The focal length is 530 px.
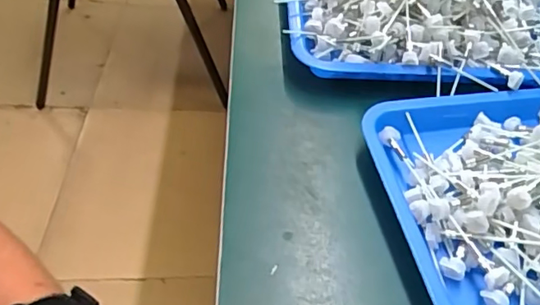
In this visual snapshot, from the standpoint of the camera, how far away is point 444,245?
0.406 m

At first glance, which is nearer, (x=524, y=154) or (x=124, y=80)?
(x=524, y=154)

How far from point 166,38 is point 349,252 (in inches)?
56.09

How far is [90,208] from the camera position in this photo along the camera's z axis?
1410mm

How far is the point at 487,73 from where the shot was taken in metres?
0.522

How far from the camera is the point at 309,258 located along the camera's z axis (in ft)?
1.333

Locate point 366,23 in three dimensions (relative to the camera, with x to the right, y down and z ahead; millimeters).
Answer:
(100, -133, 532)

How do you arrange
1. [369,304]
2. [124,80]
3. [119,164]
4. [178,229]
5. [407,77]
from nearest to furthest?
[369,304] < [407,77] < [178,229] < [119,164] < [124,80]

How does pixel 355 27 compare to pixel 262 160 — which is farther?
pixel 355 27

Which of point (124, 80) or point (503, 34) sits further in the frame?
point (124, 80)

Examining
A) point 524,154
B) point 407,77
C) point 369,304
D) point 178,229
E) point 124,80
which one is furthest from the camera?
point 124,80

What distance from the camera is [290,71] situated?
556 millimetres

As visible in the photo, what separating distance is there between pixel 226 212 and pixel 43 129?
1.267 meters

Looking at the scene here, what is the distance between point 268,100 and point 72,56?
1389 millimetres

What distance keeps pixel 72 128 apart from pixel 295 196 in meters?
1.242

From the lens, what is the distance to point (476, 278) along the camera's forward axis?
397 mm

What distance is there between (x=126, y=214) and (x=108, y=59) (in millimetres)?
573

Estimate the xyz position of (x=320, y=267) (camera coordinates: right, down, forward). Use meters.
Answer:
(0.039, 0.084, 0.402)

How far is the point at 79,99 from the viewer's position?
165.7 cm

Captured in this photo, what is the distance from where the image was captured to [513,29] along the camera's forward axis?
547mm

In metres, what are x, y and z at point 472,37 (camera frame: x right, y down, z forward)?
(0.213, -0.121, 0.527)

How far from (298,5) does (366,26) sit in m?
0.089

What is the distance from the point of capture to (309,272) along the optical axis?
1.312 feet
